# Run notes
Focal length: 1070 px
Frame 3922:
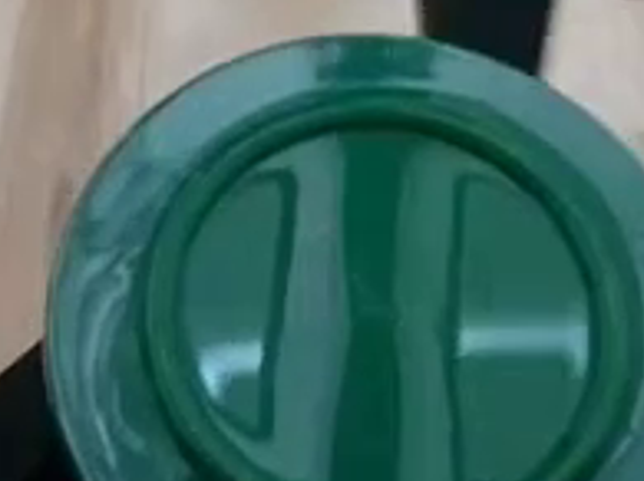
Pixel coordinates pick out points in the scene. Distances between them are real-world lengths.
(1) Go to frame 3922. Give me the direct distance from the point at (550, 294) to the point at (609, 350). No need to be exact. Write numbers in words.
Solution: Five millimetres.
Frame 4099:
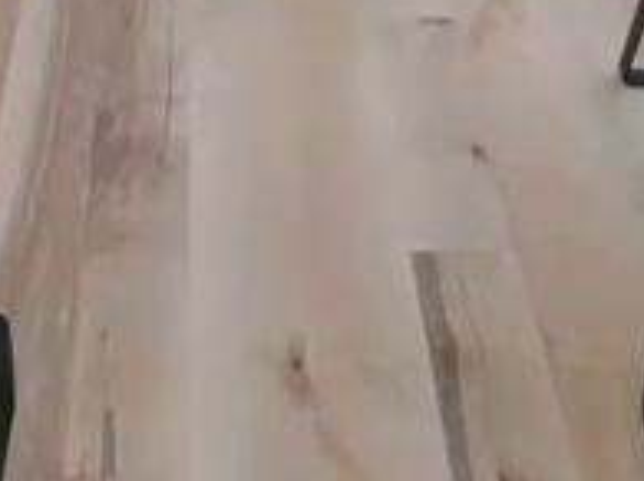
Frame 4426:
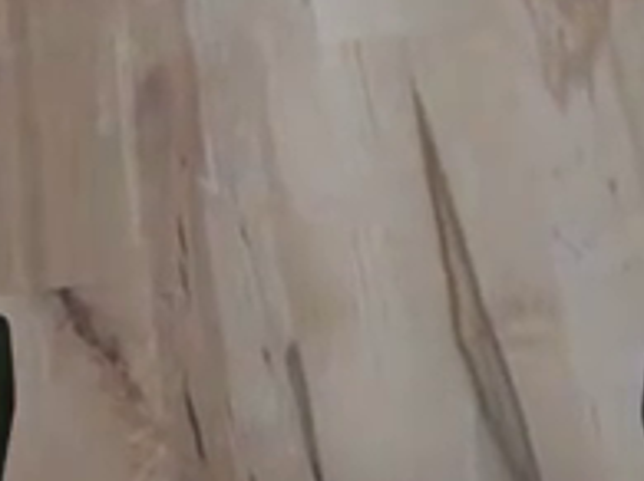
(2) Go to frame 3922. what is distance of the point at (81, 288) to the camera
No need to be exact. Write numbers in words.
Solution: Seventy-four millimetres.
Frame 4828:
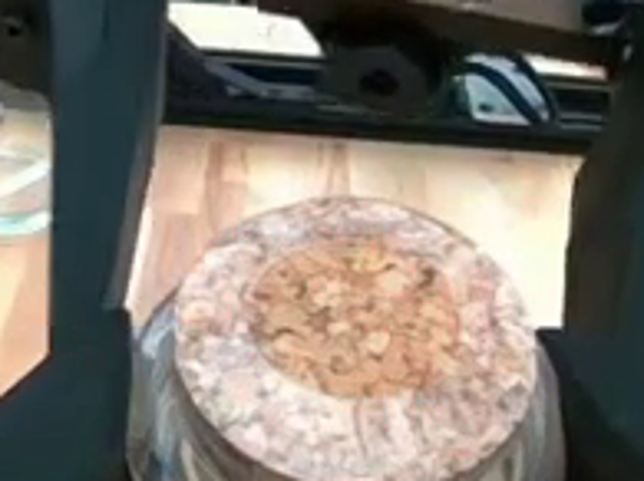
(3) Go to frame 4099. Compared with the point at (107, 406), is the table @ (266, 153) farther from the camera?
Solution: Yes.
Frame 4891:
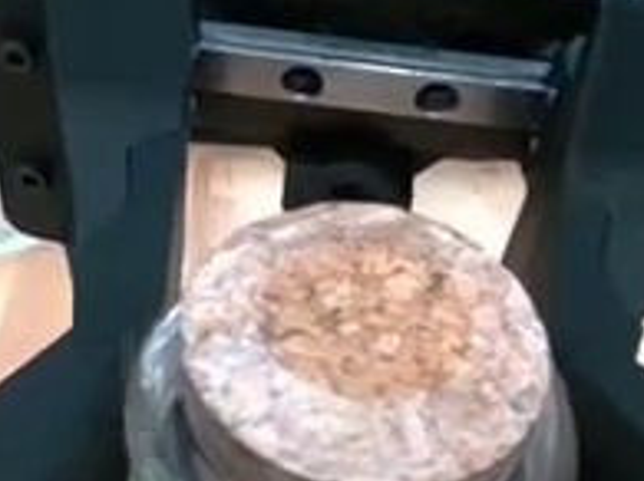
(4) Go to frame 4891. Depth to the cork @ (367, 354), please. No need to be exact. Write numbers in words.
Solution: Eighty-seven millimetres.
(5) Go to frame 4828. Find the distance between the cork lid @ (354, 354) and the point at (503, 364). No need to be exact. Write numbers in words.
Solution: Twelve millimetres.
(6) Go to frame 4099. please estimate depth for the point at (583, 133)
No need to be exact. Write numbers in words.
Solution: Five hundred five millimetres.
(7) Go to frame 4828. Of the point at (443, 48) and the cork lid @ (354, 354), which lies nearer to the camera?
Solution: The cork lid @ (354, 354).
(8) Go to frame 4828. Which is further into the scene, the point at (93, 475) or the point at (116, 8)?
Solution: The point at (116, 8).
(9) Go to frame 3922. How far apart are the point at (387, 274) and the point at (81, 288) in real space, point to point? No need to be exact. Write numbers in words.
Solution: Twenty-one millimetres.
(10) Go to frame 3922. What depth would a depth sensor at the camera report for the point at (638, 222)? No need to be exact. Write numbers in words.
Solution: Seventy-eight millimetres.
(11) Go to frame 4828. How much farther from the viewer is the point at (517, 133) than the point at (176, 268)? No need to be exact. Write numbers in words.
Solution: One hundred twenty-four millimetres.
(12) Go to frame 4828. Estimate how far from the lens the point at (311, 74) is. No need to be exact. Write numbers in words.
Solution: Seven hundred twenty-eight millimetres.
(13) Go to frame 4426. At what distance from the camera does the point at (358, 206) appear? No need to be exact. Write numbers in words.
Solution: Two hundred forty-two millimetres.
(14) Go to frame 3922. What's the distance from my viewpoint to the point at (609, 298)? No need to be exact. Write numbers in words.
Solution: Seventy-five millimetres.
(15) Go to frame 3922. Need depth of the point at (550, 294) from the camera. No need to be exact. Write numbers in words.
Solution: Seventy-six millimetres.
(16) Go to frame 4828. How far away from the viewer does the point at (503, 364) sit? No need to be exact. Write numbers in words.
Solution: Eighty-nine millimetres.
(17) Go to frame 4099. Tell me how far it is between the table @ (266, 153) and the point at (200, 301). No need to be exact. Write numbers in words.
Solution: Eighty-nine millimetres.
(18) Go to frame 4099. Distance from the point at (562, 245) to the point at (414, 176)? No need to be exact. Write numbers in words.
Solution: Seventy millimetres.
